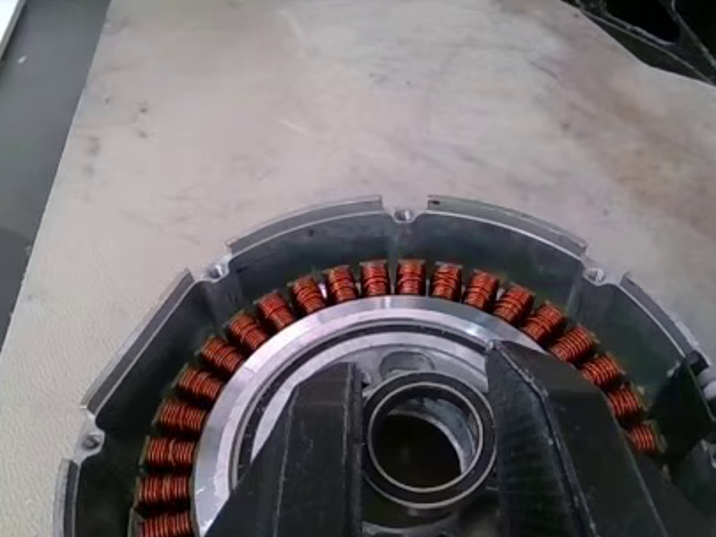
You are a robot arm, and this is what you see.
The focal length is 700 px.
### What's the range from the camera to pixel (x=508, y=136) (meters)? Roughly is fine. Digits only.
0.17

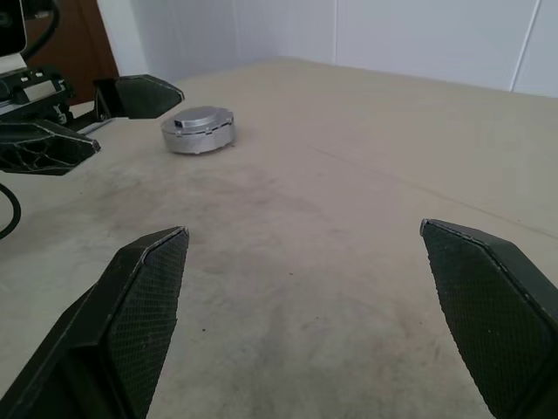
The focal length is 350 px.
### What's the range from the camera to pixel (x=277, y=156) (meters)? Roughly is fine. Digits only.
0.36

